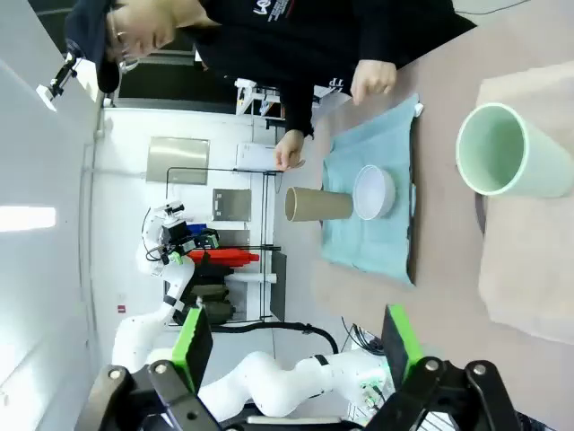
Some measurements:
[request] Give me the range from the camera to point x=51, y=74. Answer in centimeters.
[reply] 225.2 cm from the camera.
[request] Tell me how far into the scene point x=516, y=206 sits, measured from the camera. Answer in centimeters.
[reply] 36.6 cm from the camera.
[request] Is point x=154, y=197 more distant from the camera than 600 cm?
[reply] No.
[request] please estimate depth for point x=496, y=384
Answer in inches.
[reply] I'd say 3.2 in.
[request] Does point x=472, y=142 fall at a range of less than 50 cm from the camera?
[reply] Yes.
